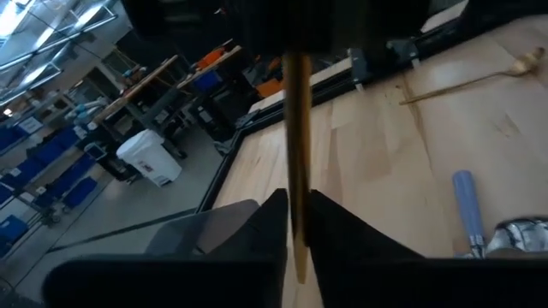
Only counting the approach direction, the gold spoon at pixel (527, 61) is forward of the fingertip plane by 27.4 cm.
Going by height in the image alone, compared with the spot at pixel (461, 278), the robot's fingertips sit higher.
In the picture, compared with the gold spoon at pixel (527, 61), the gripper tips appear lower.
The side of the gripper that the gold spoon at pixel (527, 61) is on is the right.
